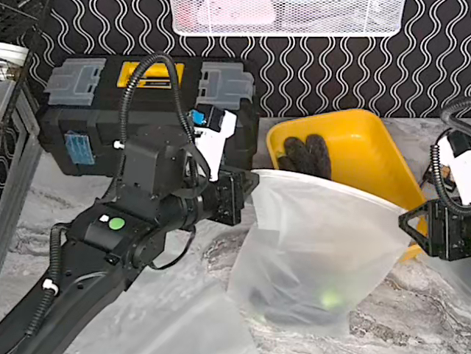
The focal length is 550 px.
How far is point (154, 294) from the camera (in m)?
0.96
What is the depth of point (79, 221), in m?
0.56
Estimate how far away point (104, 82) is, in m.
1.05
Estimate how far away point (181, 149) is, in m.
0.59
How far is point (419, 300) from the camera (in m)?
0.96
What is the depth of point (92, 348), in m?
0.91
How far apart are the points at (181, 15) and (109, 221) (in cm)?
47.1
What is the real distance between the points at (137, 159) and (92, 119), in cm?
47.3
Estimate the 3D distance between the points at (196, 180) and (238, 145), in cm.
35.6
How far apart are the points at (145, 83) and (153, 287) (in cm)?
38.3
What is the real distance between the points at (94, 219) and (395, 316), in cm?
58.5
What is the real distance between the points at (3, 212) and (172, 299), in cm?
44.8
